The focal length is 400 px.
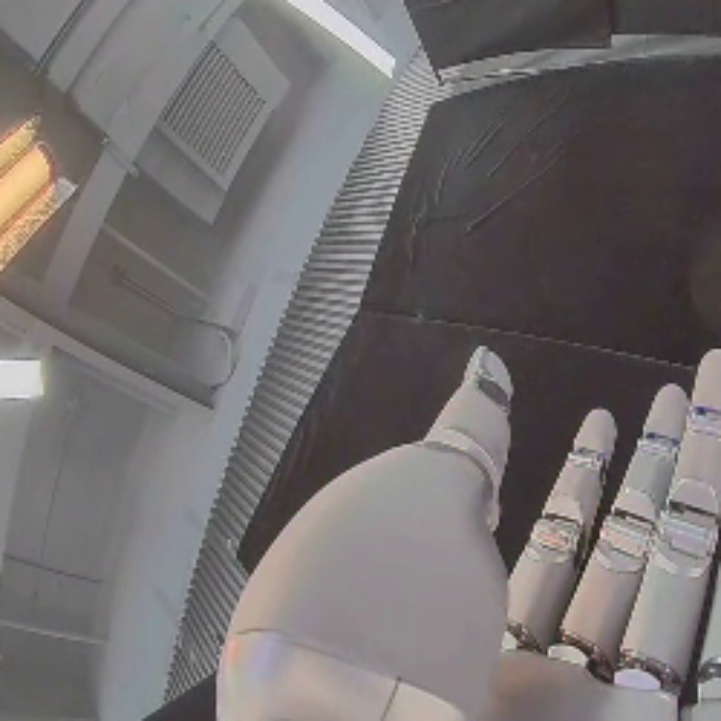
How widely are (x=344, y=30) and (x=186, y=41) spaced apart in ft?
2.561

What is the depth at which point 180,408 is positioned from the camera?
6.388 ft

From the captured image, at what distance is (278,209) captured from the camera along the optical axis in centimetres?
198.9

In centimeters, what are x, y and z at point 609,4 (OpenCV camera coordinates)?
(66.9, -90.7, 85.5)

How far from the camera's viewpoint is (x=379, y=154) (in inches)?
60.25

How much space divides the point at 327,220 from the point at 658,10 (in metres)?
1.336

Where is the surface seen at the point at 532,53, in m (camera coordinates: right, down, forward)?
(0.508, -0.843, 1.087)

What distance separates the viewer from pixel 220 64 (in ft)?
6.182

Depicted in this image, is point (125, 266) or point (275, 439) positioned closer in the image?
point (275, 439)

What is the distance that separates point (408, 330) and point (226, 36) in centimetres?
177.4

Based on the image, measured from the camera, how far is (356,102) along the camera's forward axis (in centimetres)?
186.1

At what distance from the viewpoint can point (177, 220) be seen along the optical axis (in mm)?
2000

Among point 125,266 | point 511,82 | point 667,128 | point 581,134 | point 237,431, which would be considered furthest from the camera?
point 125,266

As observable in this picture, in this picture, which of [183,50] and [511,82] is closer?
[511,82]

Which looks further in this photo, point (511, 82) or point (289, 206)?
point (289, 206)

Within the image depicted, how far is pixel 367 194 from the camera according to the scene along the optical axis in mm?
1462

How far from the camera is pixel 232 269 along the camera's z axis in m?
2.040

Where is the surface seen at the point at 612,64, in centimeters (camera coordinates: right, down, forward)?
(68.5, -74.3, 88.9)

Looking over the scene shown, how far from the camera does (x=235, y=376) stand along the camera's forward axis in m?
1.730

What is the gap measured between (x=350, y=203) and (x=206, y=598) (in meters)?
1.308

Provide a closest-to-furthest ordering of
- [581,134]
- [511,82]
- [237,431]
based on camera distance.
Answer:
[581,134]
[511,82]
[237,431]

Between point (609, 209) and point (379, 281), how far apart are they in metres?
0.680

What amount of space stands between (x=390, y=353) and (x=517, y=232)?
41.3 cm
